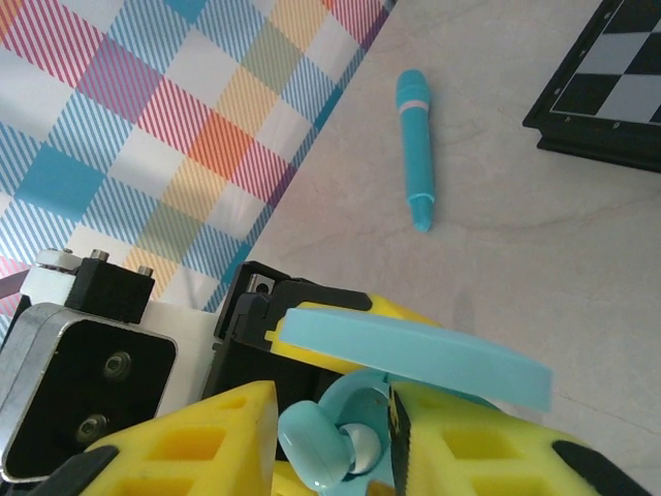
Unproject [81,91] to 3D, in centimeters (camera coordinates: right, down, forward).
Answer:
(-34.4, -22.2, 56.5)

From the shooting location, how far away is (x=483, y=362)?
0.066 metres

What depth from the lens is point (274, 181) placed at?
77.5 centimetres

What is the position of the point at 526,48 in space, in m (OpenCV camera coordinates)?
(0.235, -0.236, 0.471)

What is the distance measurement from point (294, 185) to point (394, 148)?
209 millimetres

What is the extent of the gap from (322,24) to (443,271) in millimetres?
533

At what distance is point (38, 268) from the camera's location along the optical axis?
5.43 inches

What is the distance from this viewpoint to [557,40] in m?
0.445

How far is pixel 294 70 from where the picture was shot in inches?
28.46

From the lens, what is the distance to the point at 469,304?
39.3cm

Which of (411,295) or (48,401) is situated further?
(411,295)

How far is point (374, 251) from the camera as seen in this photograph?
51.1 cm

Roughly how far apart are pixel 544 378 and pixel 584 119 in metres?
0.354

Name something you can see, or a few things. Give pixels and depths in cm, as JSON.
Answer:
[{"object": "earbud", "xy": [315, 447], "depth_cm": 9.2}, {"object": "lid", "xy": [413, 357], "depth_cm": 6.9}]

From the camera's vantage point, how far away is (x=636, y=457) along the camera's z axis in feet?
0.878

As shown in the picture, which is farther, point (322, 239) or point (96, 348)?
point (322, 239)

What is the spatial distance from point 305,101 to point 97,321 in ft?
2.326

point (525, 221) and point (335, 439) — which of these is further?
point (525, 221)
